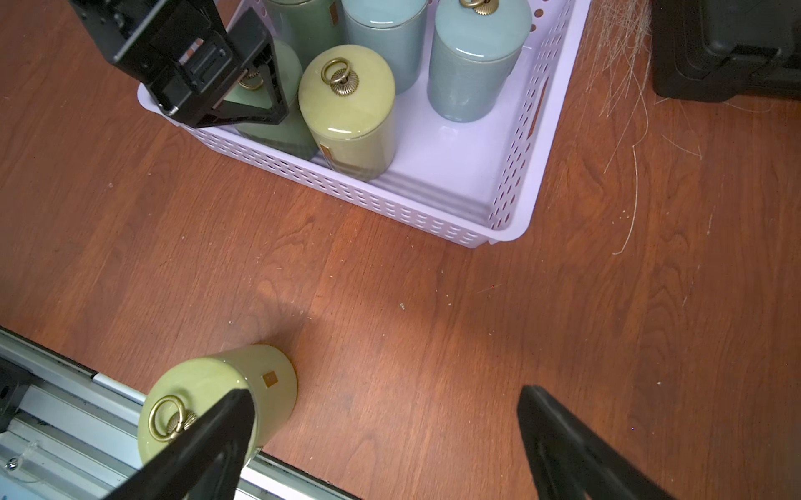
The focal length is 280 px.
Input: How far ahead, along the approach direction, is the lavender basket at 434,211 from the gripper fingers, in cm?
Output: 13.4 cm forward.
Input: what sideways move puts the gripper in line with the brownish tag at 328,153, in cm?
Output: I'd say 5.5 cm left.
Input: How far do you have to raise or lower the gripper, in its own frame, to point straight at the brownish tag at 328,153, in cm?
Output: In the gripper's frame, the vertical correction needed to align with the brownish tag at 328,153 is 4.6 cm up.
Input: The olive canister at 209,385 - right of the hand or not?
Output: no
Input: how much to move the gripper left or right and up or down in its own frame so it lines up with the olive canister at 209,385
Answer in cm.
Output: To line the gripper up with the olive canister at 209,385 in its own frame, it should move 11.7 cm left and 6.9 cm down.
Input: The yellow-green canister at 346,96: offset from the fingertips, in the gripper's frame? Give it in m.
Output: Go 0.033 m left, 0.088 m up and 0.176 m forward.
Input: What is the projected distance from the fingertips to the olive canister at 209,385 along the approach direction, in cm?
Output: The olive canister at 209,385: 6.1 cm.
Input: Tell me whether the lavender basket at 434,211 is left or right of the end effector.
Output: Confirmed: right.
